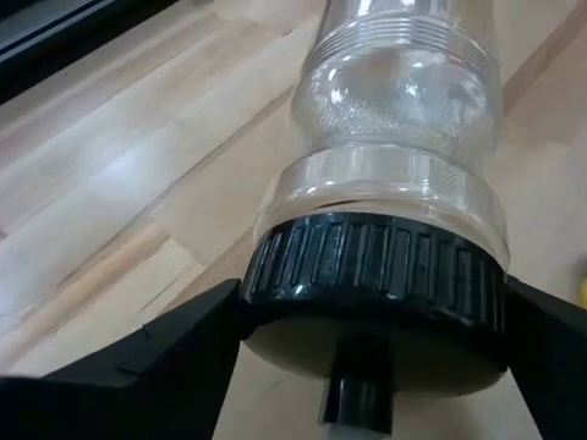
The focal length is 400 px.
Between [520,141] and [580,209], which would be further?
[520,141]

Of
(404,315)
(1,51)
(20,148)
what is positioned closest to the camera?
(404,315)

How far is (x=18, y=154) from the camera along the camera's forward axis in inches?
8.93

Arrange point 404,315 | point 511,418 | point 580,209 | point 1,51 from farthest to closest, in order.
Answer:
1. point 1,51
2. point 580,209
3. point 511,418
4. point 404,315

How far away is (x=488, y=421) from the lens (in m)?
0.119

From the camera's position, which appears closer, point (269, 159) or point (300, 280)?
point (300, 280)

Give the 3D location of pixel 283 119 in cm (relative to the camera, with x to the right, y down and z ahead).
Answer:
(-0.5, -5.3, 20.9)

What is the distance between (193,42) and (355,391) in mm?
246

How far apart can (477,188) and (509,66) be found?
0.153 meters

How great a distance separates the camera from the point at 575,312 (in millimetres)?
77

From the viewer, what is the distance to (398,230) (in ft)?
0.261

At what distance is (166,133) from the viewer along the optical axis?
21.7 cm

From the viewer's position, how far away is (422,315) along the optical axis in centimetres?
7.1

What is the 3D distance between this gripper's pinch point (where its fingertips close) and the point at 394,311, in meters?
0.036

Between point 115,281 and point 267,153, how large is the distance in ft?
0.289

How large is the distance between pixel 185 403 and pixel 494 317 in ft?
0.203

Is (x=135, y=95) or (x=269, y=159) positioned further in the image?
(x=135, y=95)

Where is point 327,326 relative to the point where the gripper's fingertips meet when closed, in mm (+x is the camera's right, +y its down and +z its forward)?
(-15, 1, -29)

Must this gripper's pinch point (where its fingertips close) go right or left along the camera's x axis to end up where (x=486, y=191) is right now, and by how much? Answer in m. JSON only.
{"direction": "right", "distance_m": 0.027}

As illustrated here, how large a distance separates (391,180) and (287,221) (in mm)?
26

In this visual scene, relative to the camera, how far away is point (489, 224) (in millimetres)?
90

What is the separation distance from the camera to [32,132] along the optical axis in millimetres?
236

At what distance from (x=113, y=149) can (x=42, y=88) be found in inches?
3.32

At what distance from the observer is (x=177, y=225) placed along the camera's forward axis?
0.597 feet

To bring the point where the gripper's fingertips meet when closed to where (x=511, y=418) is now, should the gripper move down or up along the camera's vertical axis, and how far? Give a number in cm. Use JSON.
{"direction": "down", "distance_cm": 4.3}

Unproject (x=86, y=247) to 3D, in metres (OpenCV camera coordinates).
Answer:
(-0.091, 0.012, 0.184)

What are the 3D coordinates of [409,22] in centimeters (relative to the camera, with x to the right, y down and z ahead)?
(3.5, -6.0, 11.8)
